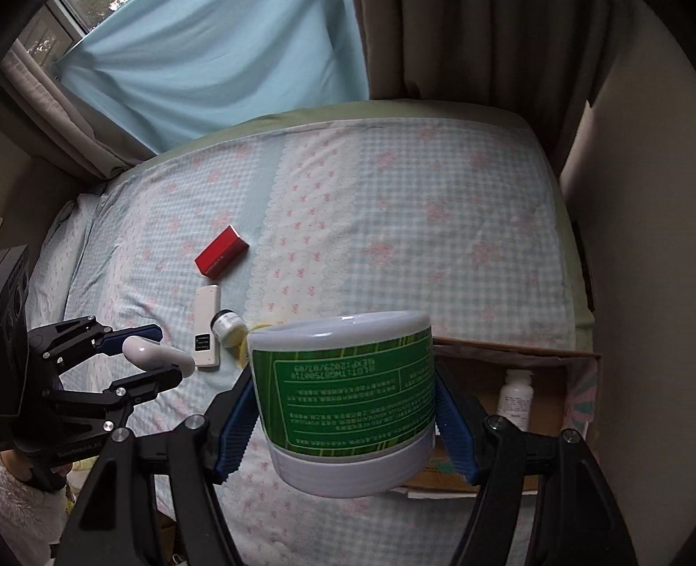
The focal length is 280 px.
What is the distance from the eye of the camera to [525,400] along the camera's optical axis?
11.04 inches

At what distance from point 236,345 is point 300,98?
84.2 centimetres

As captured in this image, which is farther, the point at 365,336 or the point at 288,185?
the point at 288,185

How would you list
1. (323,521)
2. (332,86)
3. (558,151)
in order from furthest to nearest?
(332,86) > (558,151) > (323,521)

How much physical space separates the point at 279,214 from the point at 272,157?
0.175m

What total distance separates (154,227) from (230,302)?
392 mm

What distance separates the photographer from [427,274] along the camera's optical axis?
417 millimetres

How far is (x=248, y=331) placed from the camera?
1.489ft

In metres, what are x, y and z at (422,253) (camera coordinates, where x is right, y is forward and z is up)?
(0.119, 0.428, 0.048)

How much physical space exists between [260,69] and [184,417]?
1005 mm

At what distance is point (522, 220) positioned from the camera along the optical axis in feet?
1.340

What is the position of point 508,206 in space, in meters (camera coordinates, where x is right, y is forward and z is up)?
(0.287, 0.422, 0.140)

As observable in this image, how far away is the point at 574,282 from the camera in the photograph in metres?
0.361

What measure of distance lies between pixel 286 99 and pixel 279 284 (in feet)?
2.445

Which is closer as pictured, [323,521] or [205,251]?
[323,521]

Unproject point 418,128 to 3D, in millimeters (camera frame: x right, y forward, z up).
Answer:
(150, 512, 330)

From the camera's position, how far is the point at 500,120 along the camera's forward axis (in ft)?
1.622

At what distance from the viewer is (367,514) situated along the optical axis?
305mm

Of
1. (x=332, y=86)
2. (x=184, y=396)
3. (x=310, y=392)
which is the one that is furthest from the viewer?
(x=332, y=86)

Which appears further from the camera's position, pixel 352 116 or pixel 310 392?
pixel 352 116

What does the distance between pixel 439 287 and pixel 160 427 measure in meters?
0.607

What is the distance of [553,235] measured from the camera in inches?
14.99

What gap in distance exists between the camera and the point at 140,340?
0.496 ft
